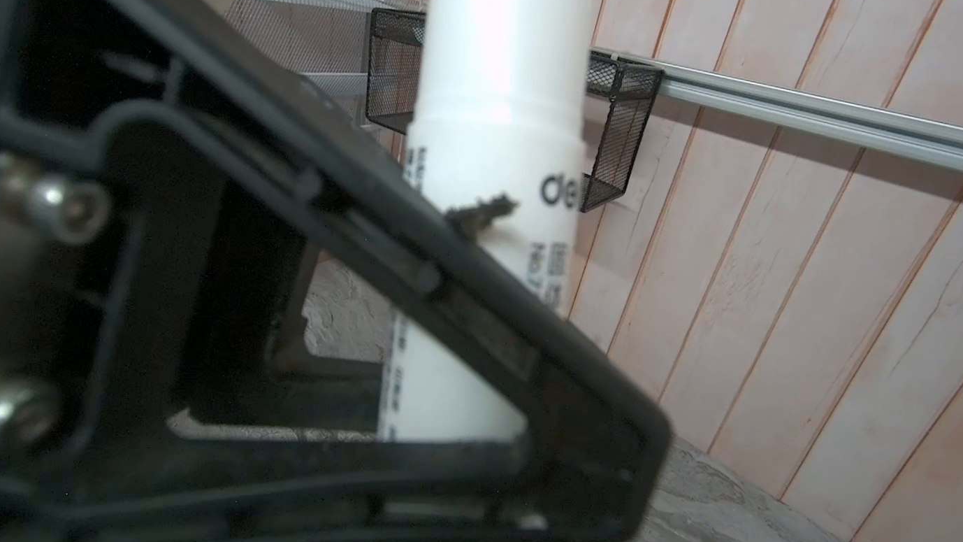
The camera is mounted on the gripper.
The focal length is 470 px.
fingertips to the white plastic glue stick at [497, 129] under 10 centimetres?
yes
